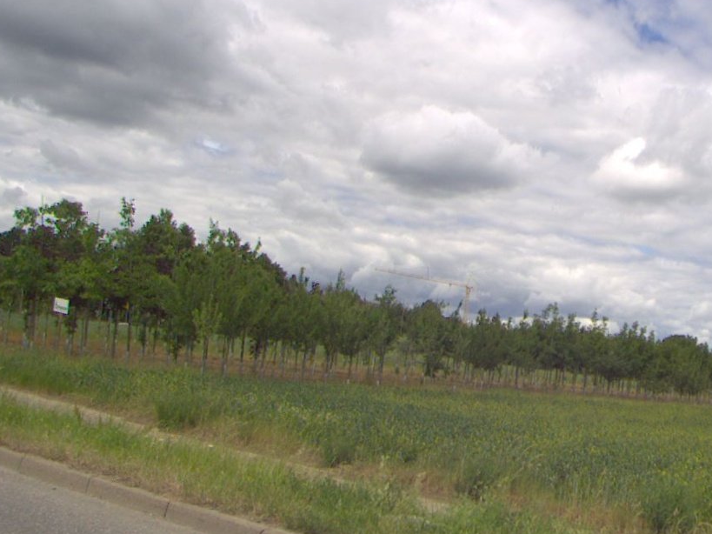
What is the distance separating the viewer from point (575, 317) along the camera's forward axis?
58.2 m

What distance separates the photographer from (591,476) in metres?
13.3

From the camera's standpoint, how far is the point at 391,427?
17.2 m

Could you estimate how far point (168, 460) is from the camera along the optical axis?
26.0 ft

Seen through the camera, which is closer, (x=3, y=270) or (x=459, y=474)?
(x=459, y=474)

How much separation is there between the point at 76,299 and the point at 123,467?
100 ft

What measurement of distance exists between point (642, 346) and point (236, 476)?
6828cm

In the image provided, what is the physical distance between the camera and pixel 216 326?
32220mm

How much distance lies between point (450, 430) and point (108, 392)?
8.37 m

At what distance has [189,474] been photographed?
743 centimetres

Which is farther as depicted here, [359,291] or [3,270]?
[359,291]

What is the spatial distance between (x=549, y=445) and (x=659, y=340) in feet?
208

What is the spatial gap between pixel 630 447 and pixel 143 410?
35.5 ft

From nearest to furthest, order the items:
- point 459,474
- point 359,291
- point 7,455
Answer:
point 7,455 → point 459,474 → point 359,291

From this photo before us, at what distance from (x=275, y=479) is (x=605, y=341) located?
208ft

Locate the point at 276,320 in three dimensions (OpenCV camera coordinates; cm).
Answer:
(-312, 216, 3624)

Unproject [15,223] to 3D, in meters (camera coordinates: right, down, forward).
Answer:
(-11.49, -1.31, 32.66)

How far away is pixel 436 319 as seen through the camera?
49081 millimetres

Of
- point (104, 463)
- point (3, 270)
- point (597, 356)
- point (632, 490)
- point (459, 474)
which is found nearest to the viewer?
point (104, 463)

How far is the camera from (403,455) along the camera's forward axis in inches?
615

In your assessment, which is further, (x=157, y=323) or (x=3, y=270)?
(x=157, y=323)

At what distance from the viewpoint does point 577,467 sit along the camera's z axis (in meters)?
14.3

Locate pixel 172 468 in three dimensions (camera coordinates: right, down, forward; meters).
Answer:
(-1.57, 1.69, 7.73)
